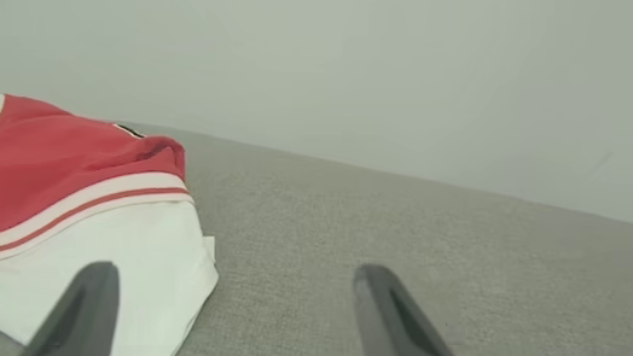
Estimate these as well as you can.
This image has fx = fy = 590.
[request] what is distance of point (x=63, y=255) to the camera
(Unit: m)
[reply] 0.285 m
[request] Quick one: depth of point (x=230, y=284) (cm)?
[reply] 31.1 cm
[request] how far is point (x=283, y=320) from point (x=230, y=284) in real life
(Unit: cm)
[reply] 3.9 cm
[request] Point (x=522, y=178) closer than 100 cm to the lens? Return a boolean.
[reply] true
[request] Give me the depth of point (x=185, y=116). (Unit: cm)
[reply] 71.9 cm
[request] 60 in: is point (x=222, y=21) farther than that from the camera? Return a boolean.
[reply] false
